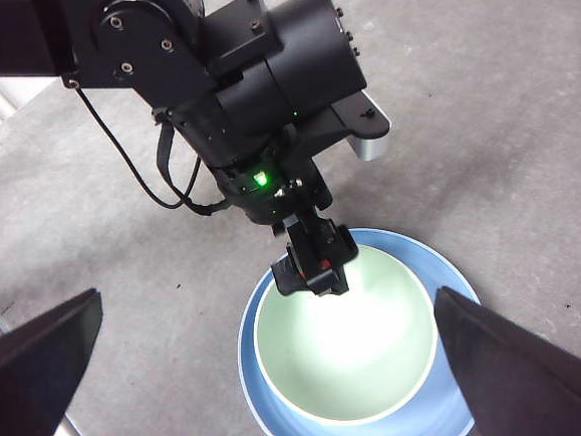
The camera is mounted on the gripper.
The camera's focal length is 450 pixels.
Prompt: Which way should the camera turn, right or left, for the blue plate @ (437, 411) to leave the frame before whatever is at the centre of the current view does?
Response: left

Prompt: If this picture were projected onto a translucent screen, which side would the blue plate @ (437, 411) be on for someone watching from behind it: right or left?
Response: left

